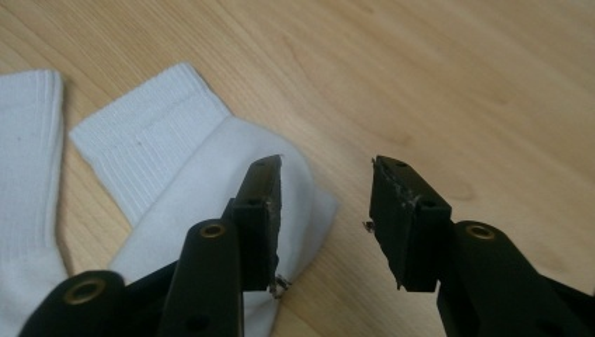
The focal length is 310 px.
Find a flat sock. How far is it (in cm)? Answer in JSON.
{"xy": [27, 183], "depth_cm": 14.4}
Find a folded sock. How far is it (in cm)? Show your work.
Pixel: (174, 153)
Edges: (128, 237), (285, 139)
Size in the image = √((285 − 128)² + (237 − 139)²) = 185 px
True size ≈ 8.8 cm
Depth = focal length × true size ÷ size in the image = 310 × 8.8 ÷ 185 = 14.7 cm
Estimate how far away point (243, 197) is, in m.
0.08
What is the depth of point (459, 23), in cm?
20.2
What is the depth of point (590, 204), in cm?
16.0
